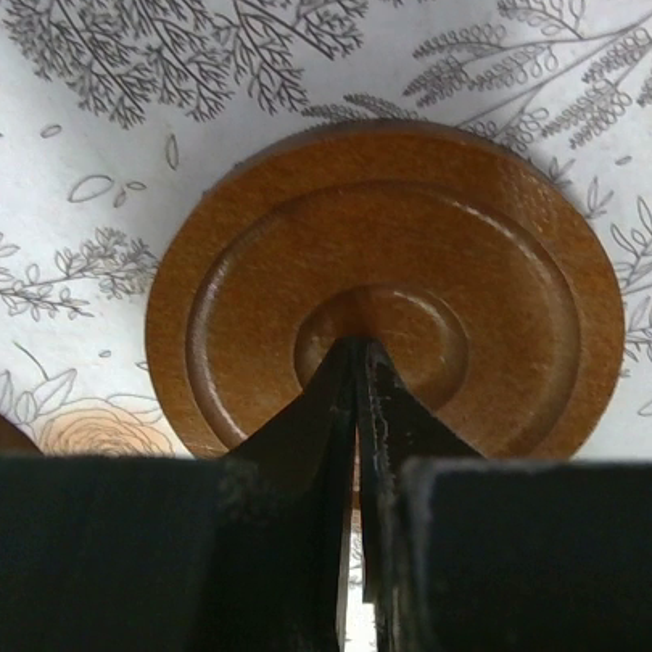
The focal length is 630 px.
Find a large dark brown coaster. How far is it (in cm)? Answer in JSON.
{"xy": [411, 234], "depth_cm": 13.5}
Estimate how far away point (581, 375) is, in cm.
14.9
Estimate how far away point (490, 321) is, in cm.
14.4
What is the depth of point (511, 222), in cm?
13.4
